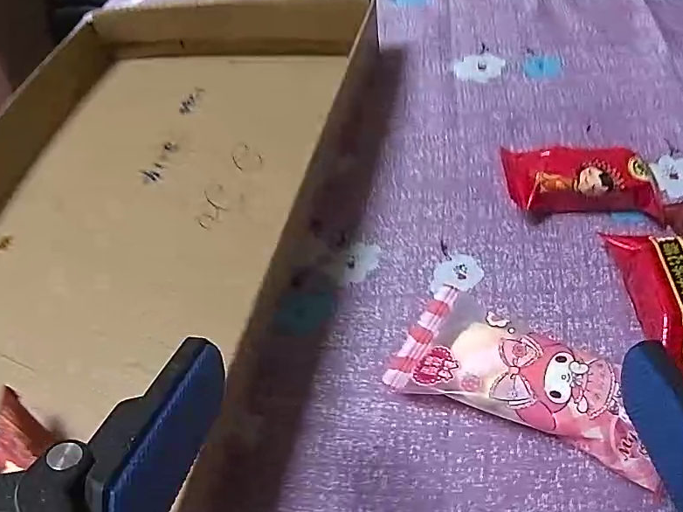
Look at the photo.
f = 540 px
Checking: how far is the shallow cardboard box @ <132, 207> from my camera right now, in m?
0.224 m
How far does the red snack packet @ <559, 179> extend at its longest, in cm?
5.7 cm
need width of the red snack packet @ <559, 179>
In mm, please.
24 mm
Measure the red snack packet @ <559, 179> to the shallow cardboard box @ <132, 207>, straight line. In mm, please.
189 mm
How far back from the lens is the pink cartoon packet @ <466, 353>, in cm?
15.5 cm
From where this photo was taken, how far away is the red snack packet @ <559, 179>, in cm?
19.6 cm
